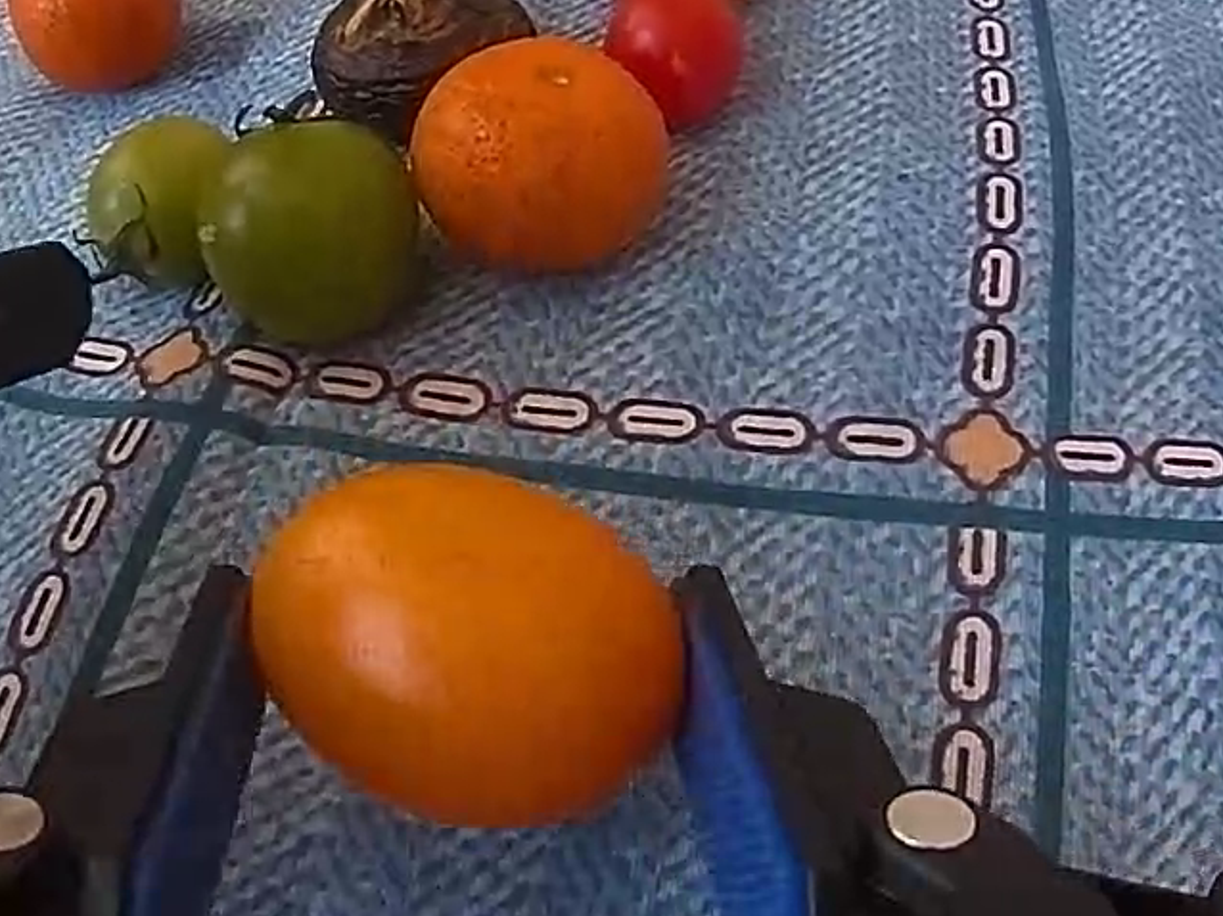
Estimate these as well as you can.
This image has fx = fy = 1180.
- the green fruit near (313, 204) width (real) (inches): 1.3
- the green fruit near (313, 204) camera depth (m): 0.172
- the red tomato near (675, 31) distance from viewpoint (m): 0.197
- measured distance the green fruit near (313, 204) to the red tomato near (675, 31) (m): 0.071
